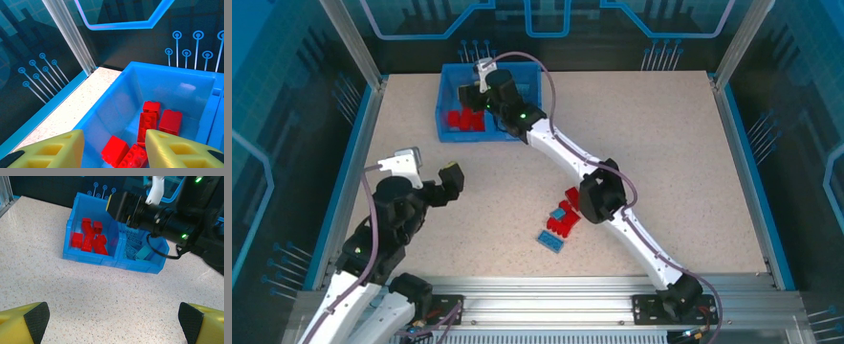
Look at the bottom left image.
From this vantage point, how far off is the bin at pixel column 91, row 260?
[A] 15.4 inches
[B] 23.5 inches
[A] 15.4 inches
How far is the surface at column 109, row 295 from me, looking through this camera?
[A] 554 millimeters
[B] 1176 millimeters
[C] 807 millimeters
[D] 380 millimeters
[D] 380 millimeters
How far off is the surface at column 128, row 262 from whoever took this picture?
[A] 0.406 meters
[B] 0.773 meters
[A] 0.406 meters
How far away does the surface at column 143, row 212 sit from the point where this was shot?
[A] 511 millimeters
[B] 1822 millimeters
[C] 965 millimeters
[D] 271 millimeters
[D] 271 millimeters
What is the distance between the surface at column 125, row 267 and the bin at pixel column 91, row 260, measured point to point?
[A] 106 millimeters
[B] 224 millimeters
[A] 106 millimeters
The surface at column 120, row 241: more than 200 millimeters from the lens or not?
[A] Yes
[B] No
[A] Yes
